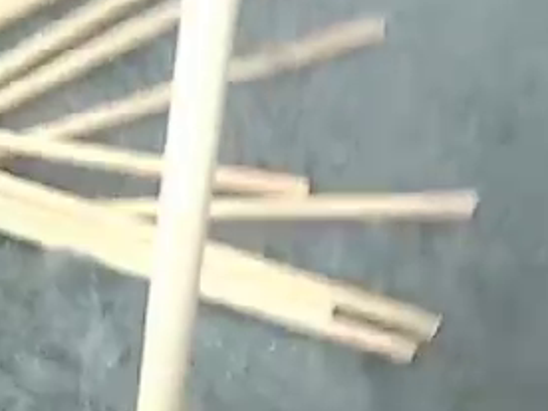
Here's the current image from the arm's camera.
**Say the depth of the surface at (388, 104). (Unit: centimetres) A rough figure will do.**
It's about 32 centimetres away.

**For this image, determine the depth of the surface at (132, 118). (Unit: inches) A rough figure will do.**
Roughly 12 inches from the viewpoint.

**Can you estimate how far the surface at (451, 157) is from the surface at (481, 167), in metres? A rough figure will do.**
~0.01 metres

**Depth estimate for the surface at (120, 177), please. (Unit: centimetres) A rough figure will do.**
30 centimetres from the camera.

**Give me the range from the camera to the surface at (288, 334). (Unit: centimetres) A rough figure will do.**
About 29 centimetres.

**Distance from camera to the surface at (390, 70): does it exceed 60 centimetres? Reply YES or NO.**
NO

